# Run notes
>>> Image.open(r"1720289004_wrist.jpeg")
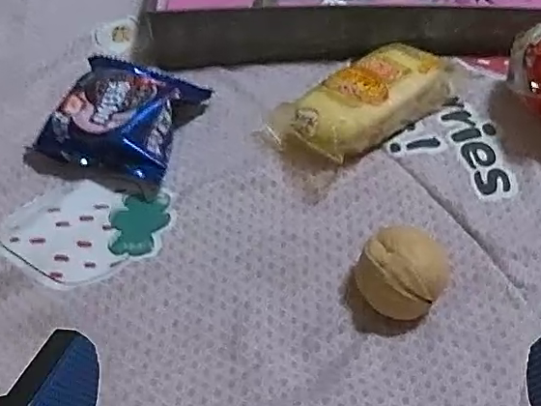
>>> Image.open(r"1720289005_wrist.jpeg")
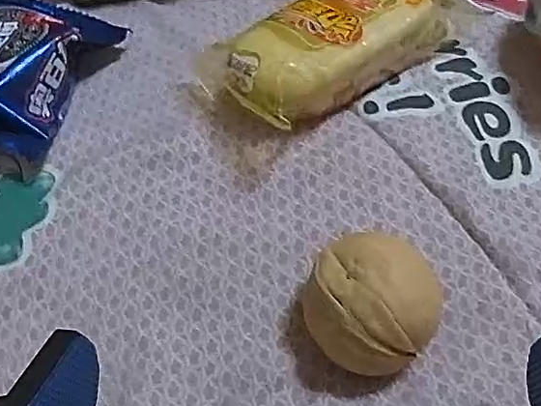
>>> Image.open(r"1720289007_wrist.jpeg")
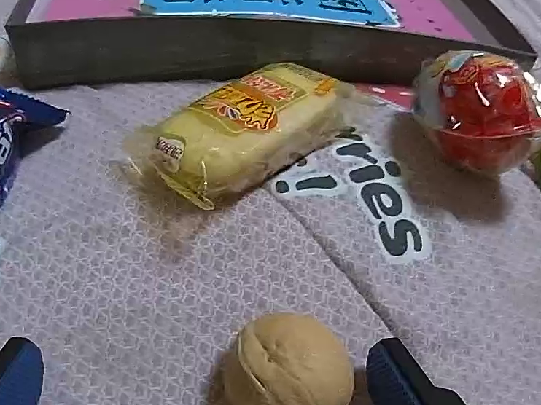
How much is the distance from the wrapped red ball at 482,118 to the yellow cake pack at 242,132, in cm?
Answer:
9.0 cm
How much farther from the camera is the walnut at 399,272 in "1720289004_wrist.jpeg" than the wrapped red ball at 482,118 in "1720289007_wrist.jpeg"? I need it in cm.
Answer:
6.4 cm
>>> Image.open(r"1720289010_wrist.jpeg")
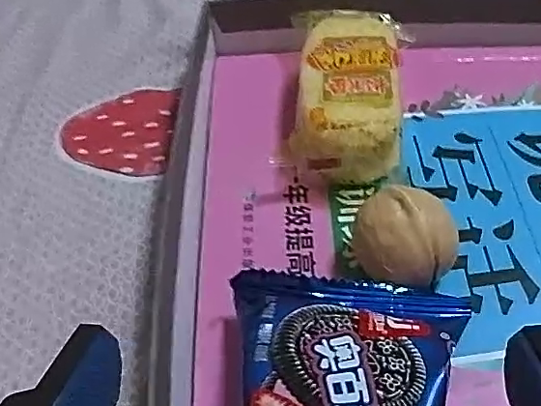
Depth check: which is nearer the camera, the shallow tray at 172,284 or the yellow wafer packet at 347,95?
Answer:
the shallow tray
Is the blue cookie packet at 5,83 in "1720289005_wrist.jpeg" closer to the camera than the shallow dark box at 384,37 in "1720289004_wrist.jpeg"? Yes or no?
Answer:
yes
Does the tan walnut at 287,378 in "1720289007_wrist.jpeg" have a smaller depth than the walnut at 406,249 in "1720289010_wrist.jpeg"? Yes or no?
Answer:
yes
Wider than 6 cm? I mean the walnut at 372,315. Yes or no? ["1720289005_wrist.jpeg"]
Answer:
no
